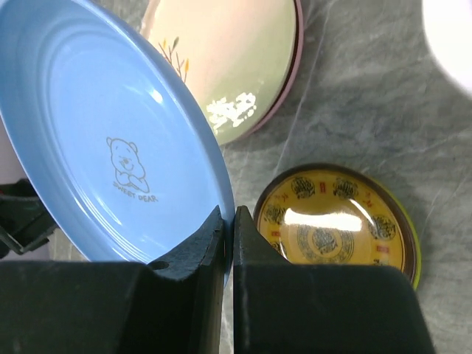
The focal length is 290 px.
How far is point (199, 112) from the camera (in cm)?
10.9
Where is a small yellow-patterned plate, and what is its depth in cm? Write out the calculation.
Pixel: (321, 213)
Endpoints: (258, 202), (416, 234)
Apparent size = sqrt((416 - 258)^2 + (234 - 202)^2) = 161 px
Actual size ≈ 14.3 cm
Distance = focal length * actual size / apparent size = 290 * 14.3 / 161 = 25.8 cm
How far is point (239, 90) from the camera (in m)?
0.284
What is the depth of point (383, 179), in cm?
24.8
